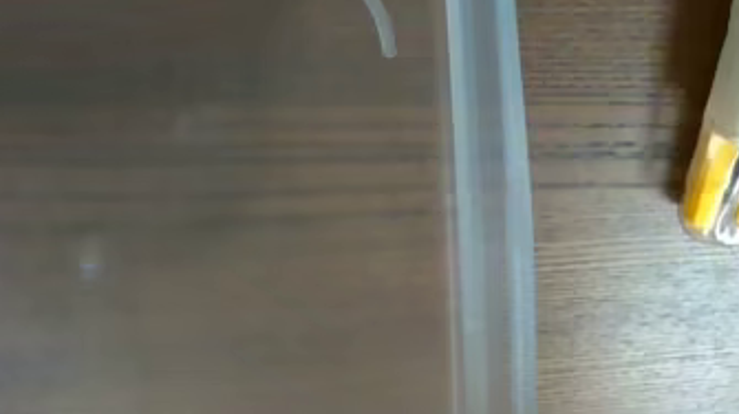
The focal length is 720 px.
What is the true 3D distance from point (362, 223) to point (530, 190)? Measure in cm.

Roughly 5.4cm

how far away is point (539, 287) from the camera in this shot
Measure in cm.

Roughly 24.1cm

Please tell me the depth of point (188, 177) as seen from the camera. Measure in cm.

Roughly 22.4cm

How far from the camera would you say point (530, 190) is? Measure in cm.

Roughly 22.5cm

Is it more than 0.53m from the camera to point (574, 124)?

Nope

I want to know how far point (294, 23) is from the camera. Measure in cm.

Roughly 20.3cm

